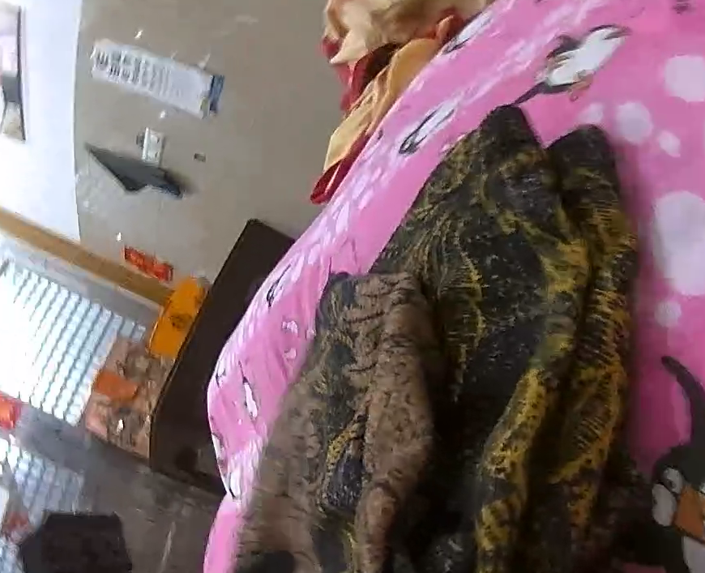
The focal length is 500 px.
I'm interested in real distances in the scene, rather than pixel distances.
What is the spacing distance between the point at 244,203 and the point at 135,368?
3.079 ft

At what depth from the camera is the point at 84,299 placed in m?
2.31

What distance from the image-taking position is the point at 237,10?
1.21m

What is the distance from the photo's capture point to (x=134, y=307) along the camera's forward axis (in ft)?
7.78

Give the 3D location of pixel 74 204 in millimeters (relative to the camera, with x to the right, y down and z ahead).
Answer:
(-1344, -465, 2162)

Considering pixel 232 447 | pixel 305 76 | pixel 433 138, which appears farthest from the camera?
pixel 305 76

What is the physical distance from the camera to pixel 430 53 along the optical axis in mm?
408

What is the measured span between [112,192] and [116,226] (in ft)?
0.74

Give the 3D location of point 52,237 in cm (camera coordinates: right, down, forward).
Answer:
(-161.1, -35.3, 235.9)

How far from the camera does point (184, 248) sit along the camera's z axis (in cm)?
213.6

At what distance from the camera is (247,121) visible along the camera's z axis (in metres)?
1.51

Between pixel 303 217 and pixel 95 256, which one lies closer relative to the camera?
pixel 303 217

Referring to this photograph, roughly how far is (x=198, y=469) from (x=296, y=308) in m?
1.88

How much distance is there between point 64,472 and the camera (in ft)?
6.30

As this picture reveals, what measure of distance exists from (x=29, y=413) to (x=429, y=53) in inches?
92.56

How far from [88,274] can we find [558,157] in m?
2.66

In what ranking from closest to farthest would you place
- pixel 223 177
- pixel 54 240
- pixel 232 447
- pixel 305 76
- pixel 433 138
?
pixel 433 138, pixel 232 447, pixel 305 76, pixel 223 177, pixel 54 240

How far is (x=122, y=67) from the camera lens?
148.0 cm

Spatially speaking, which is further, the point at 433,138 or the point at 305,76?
the point at 305,76

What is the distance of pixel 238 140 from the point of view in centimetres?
158.8

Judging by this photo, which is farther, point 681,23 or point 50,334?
point 50,334

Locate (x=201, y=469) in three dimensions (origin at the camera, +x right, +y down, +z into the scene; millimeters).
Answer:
(-662, 731, 1965)

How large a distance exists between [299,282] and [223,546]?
0.29 m
